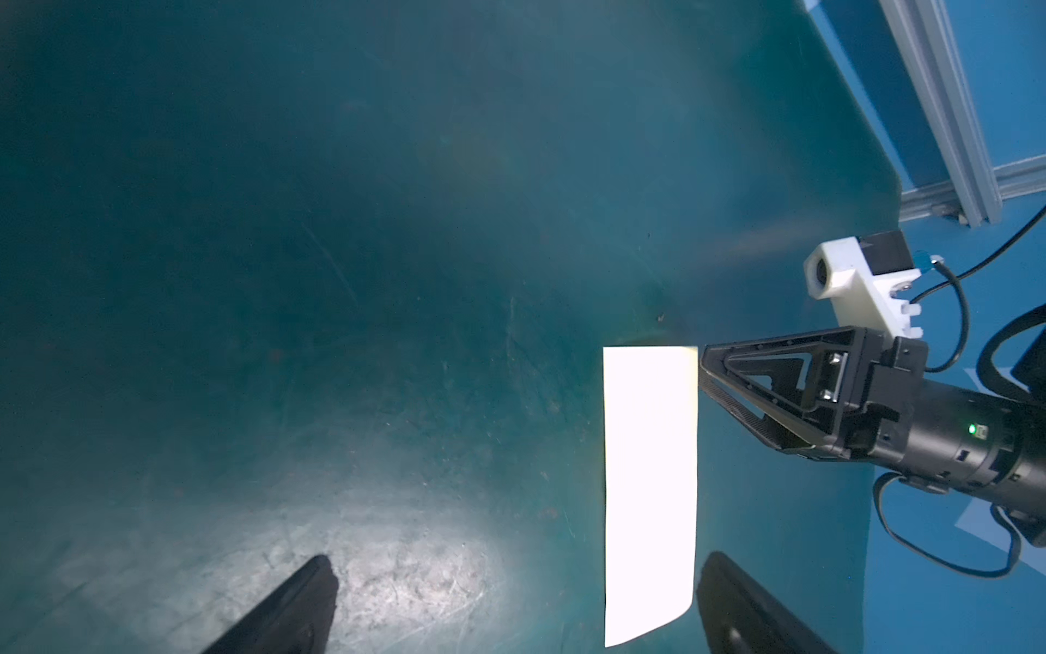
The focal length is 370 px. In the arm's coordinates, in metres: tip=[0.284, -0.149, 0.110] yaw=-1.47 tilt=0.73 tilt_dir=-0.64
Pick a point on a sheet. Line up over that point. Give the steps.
Sheet: at (650, 482)
Where the gripper would land: (408, 463)
Offset right in the picture: about 0.176 m
Offset up in the picture: about -0.037 m
Picture right, in the arm's axes = (cos(yaw), sin(yaw)) = (cos(-1.47), sin(-1.47)) = (0.101, -0.995)
Picture up, in the arm's axes = (-sin(yaw), cos(yaw)) = (0.995, 0.101)
Move = offset right * picture right + offset up * picture up = 0.176 * (0.101, -0.995) + (-0.037) * (0.995, 0.101) = (-0.019, -0.179) m
Target = tip + move = (0.284, -0.149) + (-0.019, -0.179) = (0.265, -0.328) m
Distance to move = sqrt((-0.019)^2 + (-0.179)^2) = 0.180 m
Lined up before moving (within 0.02 m)? 0.180 >= 0.02, so no
